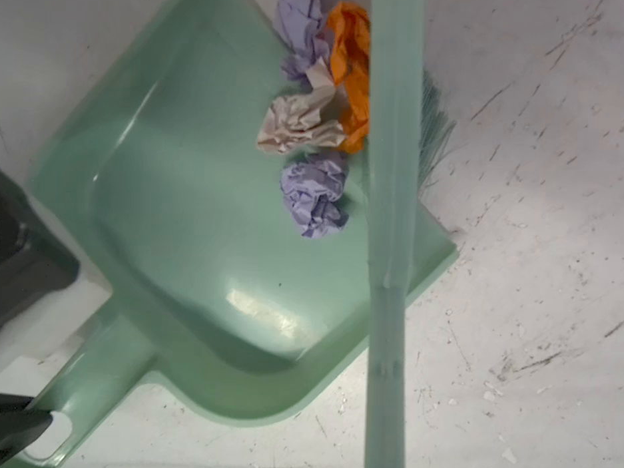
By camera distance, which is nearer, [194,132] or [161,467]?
[194,132]

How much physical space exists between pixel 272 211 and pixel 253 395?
81 mm

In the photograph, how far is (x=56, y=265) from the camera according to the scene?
0.110m

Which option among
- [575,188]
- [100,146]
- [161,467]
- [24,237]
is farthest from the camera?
[161,467]

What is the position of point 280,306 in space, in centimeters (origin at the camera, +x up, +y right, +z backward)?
(-3.3, -1.3, -21.6)

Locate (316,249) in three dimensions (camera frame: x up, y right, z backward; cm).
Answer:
(-0.7, 0.4, -20.8)

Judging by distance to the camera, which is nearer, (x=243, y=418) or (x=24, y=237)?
(x=24, y=237)

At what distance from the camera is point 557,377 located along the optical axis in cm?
20.2

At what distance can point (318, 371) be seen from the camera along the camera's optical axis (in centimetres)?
21.3

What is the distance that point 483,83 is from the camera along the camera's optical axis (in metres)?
0.184

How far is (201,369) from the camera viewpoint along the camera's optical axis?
0.698 ft

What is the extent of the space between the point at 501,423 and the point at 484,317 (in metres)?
0.056

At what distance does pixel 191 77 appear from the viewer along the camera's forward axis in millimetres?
202

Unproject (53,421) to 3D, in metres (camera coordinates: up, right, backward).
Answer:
(-0.079, -0.112, -0.211)

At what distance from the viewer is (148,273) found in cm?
22.0

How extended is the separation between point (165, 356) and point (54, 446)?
6.1 centimetres

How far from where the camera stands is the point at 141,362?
0.199 metres

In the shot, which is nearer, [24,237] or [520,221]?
[24,237]

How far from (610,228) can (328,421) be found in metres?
0.161

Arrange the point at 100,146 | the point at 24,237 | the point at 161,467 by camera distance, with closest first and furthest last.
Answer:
the point at 24,237 → the point at 100,146 → the point at 161,467

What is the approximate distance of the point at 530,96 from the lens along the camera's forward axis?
0.182m

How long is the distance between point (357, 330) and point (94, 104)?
0.142 meters

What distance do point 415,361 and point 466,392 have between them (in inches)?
1.21
